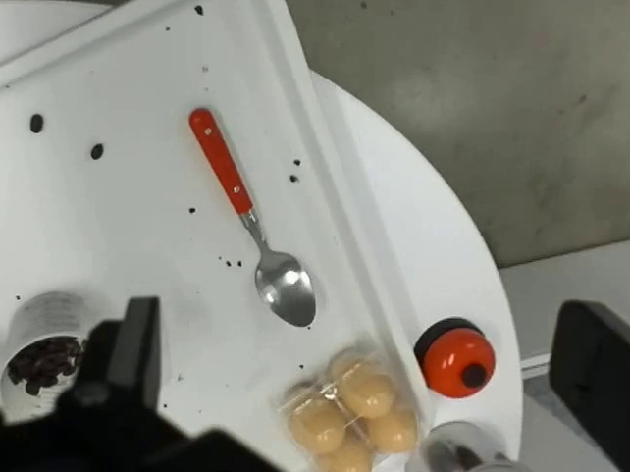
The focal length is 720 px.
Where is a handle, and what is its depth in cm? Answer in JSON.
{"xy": [202, 122], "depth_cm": 52.5}
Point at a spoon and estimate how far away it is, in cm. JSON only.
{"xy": [281, 279], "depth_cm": 58.5}
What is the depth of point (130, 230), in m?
0.543
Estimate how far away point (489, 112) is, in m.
1.609
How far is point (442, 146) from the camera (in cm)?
161.2
